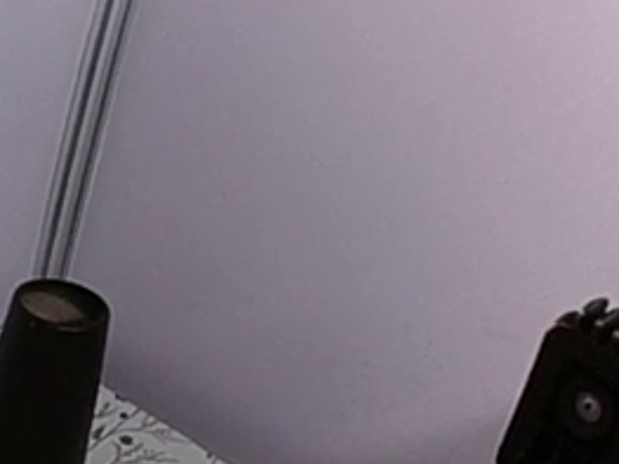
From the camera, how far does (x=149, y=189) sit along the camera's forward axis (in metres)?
0.846

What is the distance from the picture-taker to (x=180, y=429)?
0.879 m

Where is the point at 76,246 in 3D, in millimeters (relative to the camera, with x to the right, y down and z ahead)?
(-268, 17, 899)

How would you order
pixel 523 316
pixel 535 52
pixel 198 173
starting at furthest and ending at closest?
pixel 198 173, pixel 523 316, pixel 535 52

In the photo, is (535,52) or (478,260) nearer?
(535,52)

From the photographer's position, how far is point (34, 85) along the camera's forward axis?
2.511 feet

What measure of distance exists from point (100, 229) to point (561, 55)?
52.6cm

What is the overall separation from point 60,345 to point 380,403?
357 millimetres

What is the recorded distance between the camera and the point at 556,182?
67.7 cm

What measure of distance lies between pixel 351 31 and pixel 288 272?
0.791 feet

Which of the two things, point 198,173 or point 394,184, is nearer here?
point 394,184

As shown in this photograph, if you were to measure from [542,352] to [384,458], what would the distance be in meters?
0.631

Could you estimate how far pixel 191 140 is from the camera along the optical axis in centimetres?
81.3

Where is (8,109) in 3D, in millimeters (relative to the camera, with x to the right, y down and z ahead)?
(-294, -121, 744)

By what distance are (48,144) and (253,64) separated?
0.791 feet

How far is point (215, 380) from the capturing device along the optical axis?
0.850 m

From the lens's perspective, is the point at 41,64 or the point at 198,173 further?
the point at 198,173

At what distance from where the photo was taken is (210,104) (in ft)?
2.621

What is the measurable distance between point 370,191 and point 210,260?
191 mm

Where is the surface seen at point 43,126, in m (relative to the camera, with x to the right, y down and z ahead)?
(-0.277, -0.112, 0.804)

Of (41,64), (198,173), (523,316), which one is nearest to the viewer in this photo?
(523,316)

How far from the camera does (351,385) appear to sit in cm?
78.6

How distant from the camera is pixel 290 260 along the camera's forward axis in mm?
790
